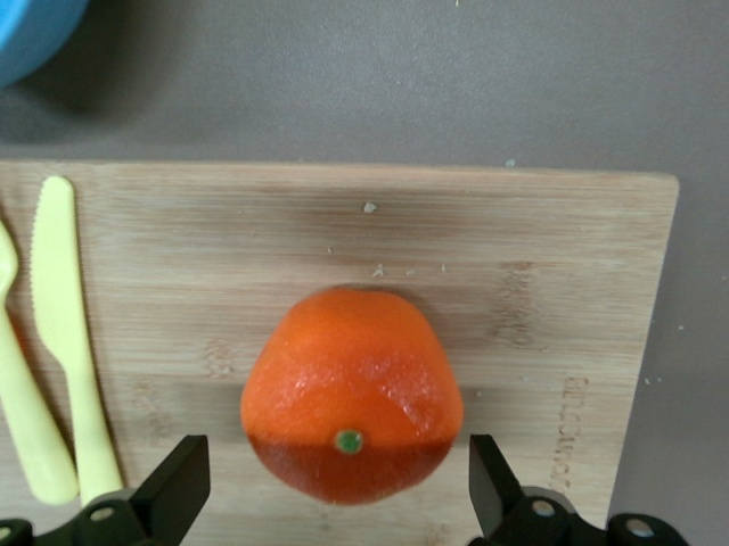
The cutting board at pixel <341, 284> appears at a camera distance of 178 mm.
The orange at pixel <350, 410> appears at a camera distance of 129 mm.
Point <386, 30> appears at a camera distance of 163 mm.
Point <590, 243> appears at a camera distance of 170 mm.
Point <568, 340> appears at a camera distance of 181 mm.
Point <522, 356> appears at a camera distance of 184 mm.
